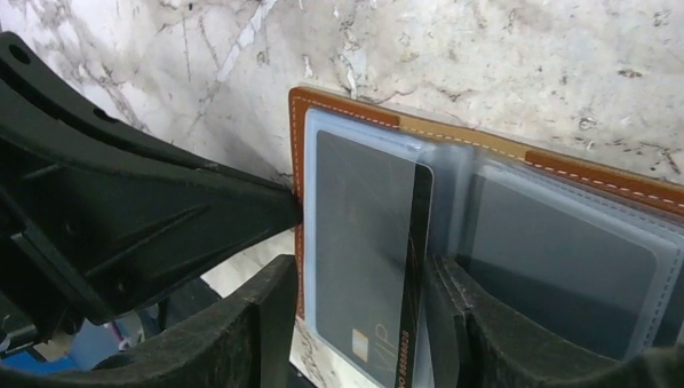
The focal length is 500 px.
Operator: Need to know the nearer one: the spot at 244,9 or the spot at 390,49. Format: JSON
Robot: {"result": "spot at 390,49"}
Operator: In this image, which is closer: the spot at 297,335 or the spot at 256,203? Format: JSON
Robot: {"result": "spot at 256,203"}
Operator: How much is the distance from the spot at 390,49 to the spot at 244,9, in millimetres? Format: JSON
Robot: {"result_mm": 83}
Operator: Taking 300mm as the threshold, is the spot at 64,24 beyond it from the camera? Format: JSON
Robot: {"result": true}
